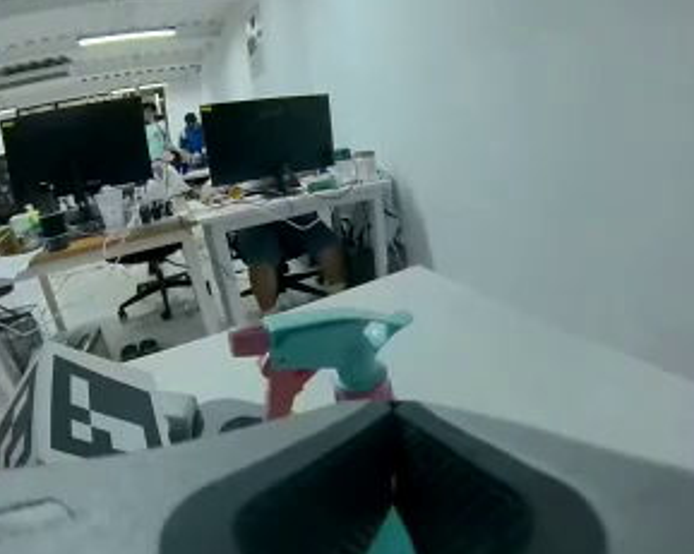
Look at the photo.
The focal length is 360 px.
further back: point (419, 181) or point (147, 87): point (147, 87)
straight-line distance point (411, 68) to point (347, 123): 70cm
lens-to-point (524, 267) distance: 130cm
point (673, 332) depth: 84cm
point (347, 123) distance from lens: 209cm
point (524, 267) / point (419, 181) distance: 67cm
